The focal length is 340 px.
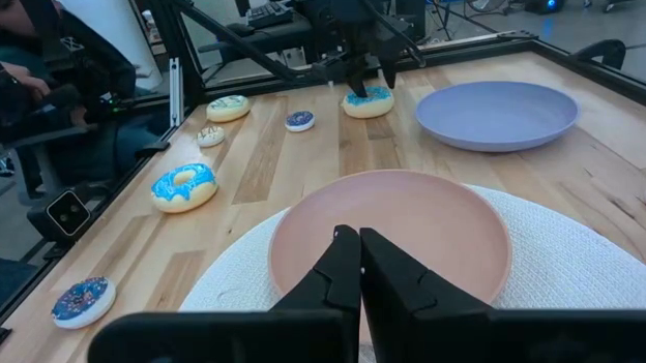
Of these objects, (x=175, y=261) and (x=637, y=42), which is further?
(x=637, y=42)

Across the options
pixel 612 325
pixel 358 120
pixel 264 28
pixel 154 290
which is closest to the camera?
pixel 612 325

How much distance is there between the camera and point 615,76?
19.06 inches

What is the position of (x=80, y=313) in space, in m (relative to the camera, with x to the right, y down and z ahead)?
(-0.206, 0.113, 0.281)

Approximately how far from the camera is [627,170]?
0.335 m

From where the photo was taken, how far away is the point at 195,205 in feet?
1.332

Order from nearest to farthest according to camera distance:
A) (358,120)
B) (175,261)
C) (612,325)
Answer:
(612,325) → (175,261) → (358,120)

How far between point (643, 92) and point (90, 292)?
0.682 meters

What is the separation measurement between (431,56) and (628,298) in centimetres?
59.0

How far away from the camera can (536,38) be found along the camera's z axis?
683 millimetres

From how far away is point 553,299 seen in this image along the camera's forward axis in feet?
0.773

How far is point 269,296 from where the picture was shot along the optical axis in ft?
0.919

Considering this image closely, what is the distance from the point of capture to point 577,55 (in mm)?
554

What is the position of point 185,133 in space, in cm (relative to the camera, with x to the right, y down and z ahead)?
(-25.7, -8.9, 62.7)

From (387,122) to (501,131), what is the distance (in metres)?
0.160

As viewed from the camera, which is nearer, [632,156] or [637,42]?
[632,156]

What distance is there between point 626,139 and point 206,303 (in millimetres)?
482

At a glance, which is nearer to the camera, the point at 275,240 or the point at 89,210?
the point at 275,240

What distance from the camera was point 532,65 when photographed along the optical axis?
0.612 meters

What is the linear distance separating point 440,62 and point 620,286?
57.3 centimetres

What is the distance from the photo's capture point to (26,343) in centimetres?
28.4

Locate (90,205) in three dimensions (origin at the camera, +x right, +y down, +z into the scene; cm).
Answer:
(-32.7, 3.4, 46.8)

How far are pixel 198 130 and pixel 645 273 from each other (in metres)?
0.627
